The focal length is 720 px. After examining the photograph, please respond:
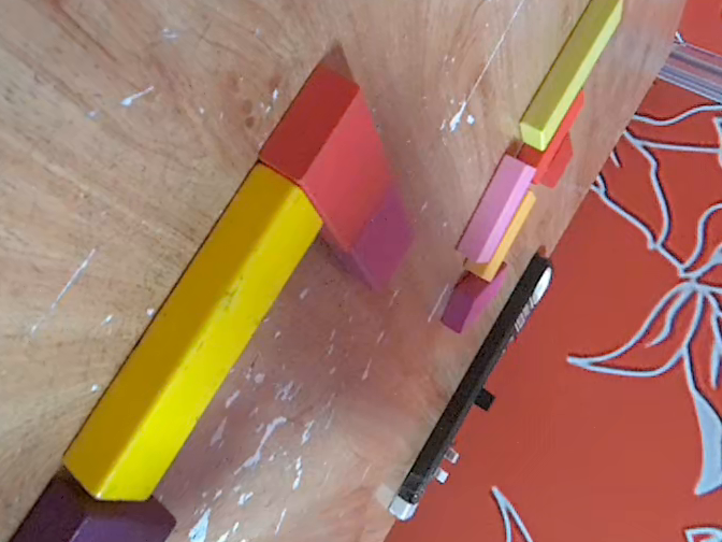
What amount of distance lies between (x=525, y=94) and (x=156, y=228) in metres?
0.288

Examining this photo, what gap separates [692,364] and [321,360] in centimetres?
66.2

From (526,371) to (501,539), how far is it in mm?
174

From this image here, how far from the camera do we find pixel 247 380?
0.863 feet

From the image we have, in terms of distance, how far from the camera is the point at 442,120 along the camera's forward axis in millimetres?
309

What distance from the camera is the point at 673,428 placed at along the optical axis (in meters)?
0.870

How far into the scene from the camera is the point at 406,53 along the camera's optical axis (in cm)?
24.3

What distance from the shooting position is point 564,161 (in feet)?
1.741

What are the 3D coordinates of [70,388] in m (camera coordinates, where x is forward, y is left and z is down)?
(0.168, 0.070, 0.026)

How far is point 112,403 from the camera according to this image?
182 mm

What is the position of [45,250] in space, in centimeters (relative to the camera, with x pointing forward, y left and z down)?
(13.6, 6.3, -0.4)

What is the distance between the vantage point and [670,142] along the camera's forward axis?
0.930 m

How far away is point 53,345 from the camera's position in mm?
153

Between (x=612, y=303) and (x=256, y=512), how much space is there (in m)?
0.645

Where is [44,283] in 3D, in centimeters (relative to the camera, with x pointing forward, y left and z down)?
(14.0, 6.5, 0.2)

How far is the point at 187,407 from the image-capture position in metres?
0.196

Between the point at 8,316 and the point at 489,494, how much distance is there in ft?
2.663
